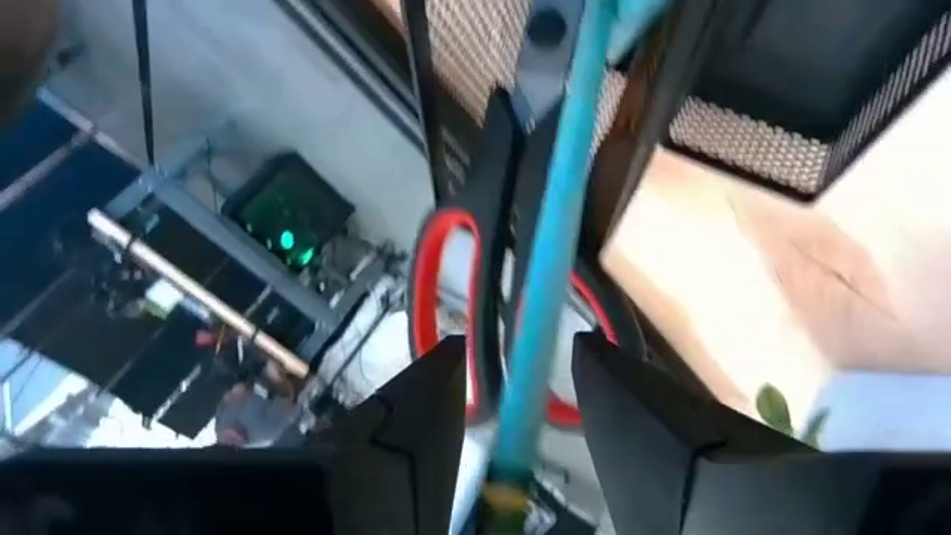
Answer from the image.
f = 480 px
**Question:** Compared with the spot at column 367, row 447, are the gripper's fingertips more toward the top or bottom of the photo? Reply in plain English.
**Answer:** The gripper's fingertips are closer to the top edge than the spot at column 367, row 447.

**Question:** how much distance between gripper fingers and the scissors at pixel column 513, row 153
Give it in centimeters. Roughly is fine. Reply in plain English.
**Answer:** Straight-line range from the fingertips to the scissors at pixel column 513, row 153: 6cm.

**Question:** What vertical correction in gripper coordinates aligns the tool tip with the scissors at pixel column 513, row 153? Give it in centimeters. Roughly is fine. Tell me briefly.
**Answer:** Move 4cm up.

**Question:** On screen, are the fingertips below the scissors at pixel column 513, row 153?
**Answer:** Yes.

